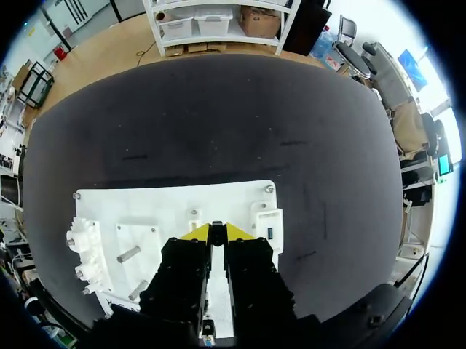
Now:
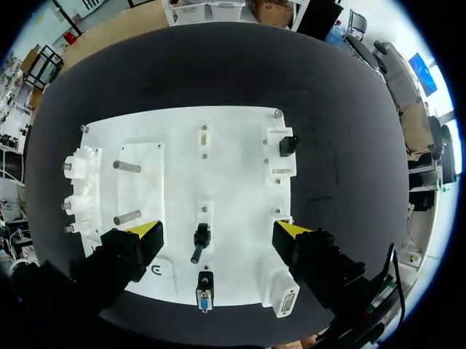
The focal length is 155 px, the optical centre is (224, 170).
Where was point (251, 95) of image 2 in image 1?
[241, 164]
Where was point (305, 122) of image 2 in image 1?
[297, 185]
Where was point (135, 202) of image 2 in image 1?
[140, 274]
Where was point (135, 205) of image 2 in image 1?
[140, 276]
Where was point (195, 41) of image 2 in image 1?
[177, 88]
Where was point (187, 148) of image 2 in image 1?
[181, 230]
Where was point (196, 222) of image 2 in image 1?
hidden
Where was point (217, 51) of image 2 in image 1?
[201, 105]
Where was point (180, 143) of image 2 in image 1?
[173, 225]
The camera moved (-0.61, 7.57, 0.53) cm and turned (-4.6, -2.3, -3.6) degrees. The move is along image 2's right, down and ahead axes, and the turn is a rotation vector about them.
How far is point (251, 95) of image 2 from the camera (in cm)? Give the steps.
Match in image 1: (241, 164)
Lens distortion: too large to triangulate
Depth by eye ≈ 17.9 cm
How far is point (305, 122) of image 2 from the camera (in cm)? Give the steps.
Match in image 1: (297, 185)
Lens distortion: too large to triangulate
Depth by eye ≈ 17.8 cm
